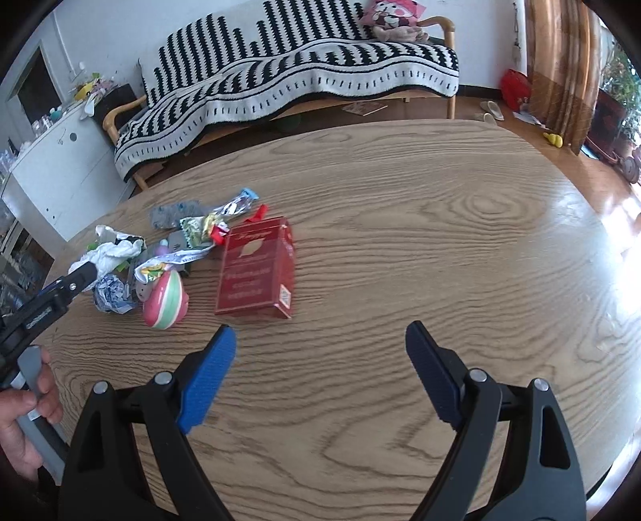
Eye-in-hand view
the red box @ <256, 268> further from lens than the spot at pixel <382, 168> No.
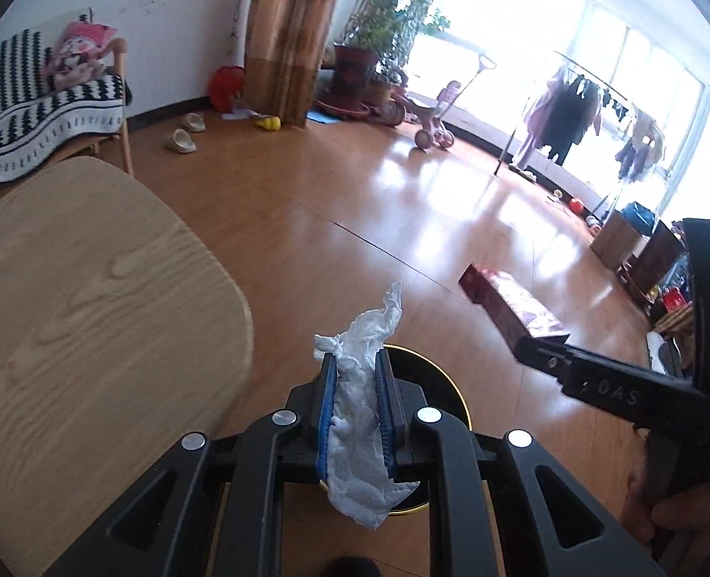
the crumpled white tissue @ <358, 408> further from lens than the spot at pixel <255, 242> No.
